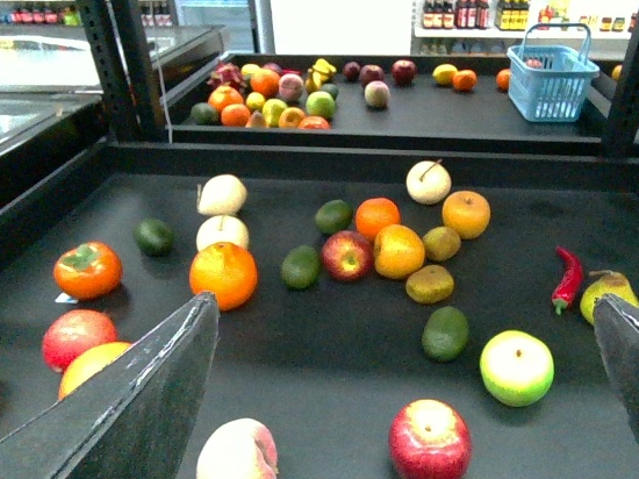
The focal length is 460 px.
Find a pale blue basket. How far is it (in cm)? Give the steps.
Pixel: (548, 93)
Edges: (511, 72), (598, 72)
Size in pixels = 598 - 511 = 87 px
Physical size ≈ 26.2 cm
Depth = focal length * physical size / size in pixels = 460 * 26.2 / 87 = 138.5 cm
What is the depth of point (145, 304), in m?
0.70
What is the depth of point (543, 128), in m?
1.34
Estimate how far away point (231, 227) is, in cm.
76.1
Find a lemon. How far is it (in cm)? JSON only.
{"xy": [443, 73], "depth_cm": 171.9}
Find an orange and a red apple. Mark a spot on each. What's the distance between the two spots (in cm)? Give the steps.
Orange: pixel (223, 270), depth ≈ 65.5 cm
Red apple: pixel (430, 436), depth ≈ 45.4 cm
Difference in the image plane ≈ 29.8 cm
Depth difference = 65.5 - 45.4 = 20.1 cm
Straight-line distance = sqrt(difference in the image plane^2 + depth difference^2) = sqrt(29.8^2 + 20.1^2) = 35.9 cm
